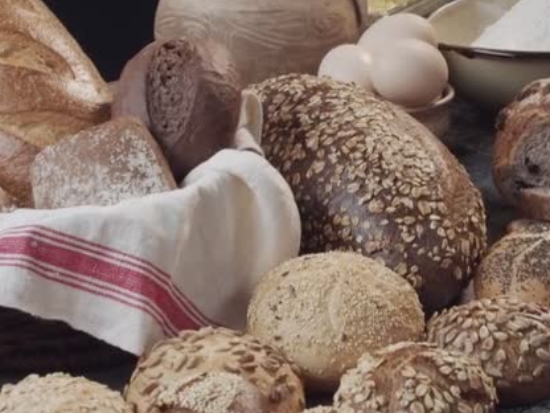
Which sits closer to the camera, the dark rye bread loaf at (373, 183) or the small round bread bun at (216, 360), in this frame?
small round bread bun
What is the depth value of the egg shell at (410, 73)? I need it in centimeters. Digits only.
125.0
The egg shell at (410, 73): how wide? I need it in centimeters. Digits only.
5.0
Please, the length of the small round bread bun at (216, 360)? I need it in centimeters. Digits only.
8.3
